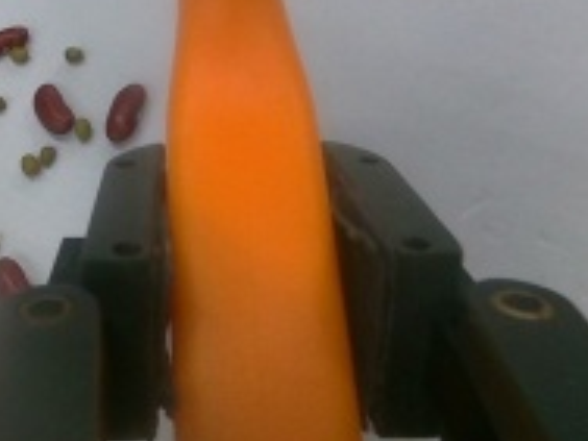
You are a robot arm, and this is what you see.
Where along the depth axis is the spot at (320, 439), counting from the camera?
3.1 inches
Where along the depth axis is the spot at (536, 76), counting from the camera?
6.8 inches
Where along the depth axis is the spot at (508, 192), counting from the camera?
6.4 inches
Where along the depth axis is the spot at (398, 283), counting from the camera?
3.0 inches
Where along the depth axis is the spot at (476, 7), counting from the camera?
7.0 inches
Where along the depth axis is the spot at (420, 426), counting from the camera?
3.3 inches
